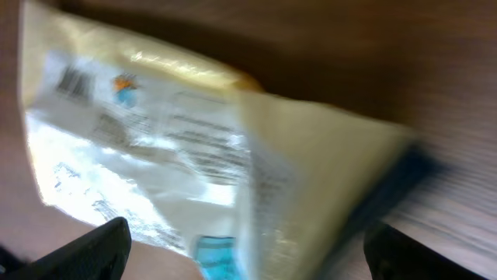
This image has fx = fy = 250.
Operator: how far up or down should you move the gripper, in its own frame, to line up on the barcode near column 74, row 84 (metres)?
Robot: up: 0.042m
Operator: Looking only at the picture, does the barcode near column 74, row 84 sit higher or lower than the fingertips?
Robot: higher
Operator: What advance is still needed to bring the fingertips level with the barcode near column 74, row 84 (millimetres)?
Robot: 64mm
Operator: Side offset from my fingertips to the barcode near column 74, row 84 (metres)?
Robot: left: 0.094m
